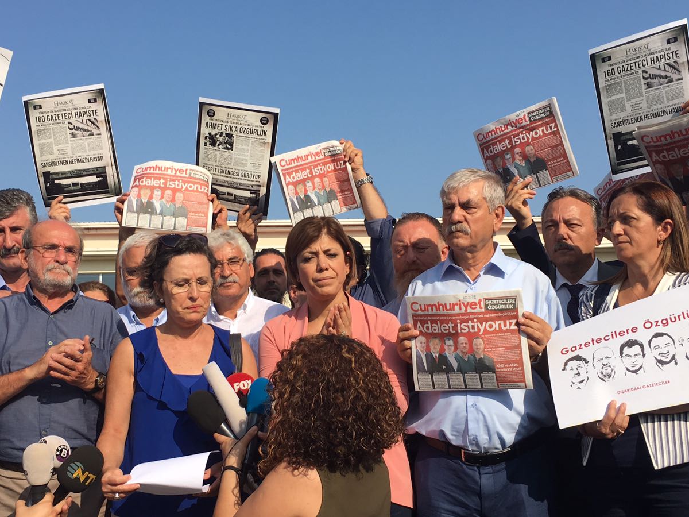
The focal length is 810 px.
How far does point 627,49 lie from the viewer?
6.28 m

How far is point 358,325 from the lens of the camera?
470 centimetres

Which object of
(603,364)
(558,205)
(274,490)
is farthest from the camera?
(558,205)

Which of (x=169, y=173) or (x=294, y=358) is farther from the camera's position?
(x=169, y=173)

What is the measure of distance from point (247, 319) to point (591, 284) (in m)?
2.52

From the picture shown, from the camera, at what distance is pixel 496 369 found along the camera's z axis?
432 centimetres

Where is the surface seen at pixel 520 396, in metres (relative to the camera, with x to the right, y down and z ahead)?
(0.97, 0.76, 4.49)

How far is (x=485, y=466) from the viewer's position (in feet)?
14.4

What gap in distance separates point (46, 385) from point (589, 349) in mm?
3042

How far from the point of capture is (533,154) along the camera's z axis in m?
6.64

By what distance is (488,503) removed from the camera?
14.3ft

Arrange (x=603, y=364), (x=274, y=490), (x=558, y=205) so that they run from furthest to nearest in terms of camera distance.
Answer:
(x=558, y=205), (x=603, y=364), (x=274, y=490)

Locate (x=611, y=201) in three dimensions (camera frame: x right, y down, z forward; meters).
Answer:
(1.53, -0.33, 4.73)

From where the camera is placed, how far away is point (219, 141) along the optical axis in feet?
22.4

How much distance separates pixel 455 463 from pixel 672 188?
2.51 metres

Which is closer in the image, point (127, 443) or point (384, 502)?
point (384, 502)

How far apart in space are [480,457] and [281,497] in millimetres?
1497

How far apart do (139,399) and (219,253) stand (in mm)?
2157

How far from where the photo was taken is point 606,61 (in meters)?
6.36

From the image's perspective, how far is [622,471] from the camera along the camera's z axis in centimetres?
435

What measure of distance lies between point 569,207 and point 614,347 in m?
2.04

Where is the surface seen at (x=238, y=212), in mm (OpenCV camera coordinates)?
(-902, -388, 6829)

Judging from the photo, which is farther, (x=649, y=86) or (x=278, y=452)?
(x=649, y=86)
